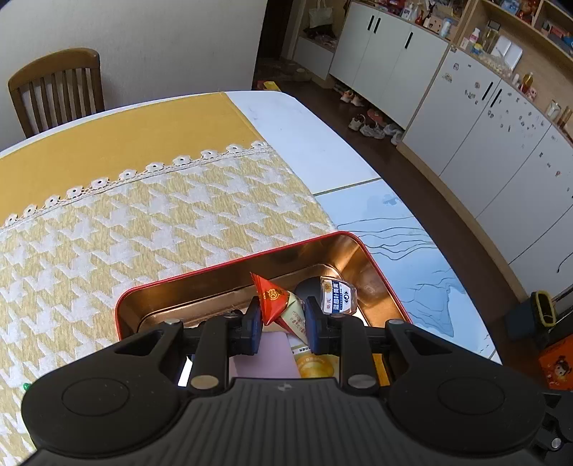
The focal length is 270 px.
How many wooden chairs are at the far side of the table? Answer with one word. One
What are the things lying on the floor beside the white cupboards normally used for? Wearing on the feet
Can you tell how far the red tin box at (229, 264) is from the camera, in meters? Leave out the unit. 0.169
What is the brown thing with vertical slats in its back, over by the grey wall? It is a wooden chair.
